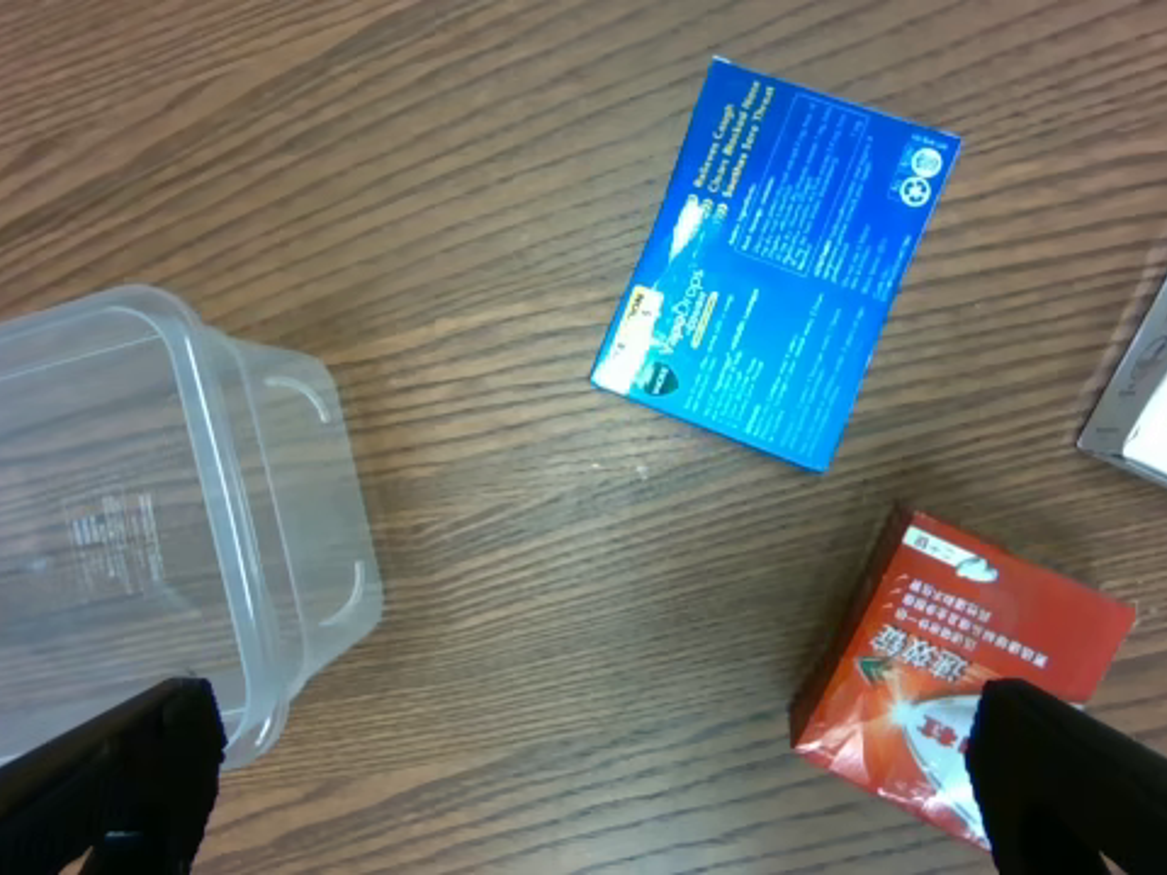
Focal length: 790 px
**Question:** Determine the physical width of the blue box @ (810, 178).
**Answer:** 0.077 metres

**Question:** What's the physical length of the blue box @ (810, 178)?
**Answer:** 0.111 metres

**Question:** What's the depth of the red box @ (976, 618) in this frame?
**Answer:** 0.239 metres

